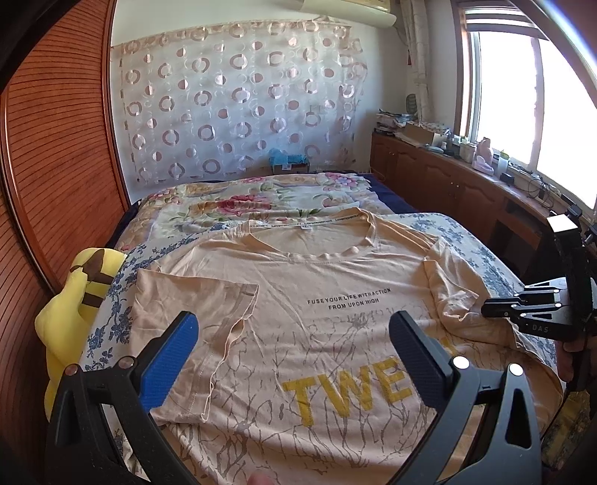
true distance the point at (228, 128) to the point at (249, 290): 6.0 feet
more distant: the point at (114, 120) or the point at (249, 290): The point at (114, 120)
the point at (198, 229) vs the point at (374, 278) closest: The point at (374, 278)
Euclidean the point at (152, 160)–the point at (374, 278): 6.9 feet
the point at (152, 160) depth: 5.5 feet
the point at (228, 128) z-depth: 5.5 feet
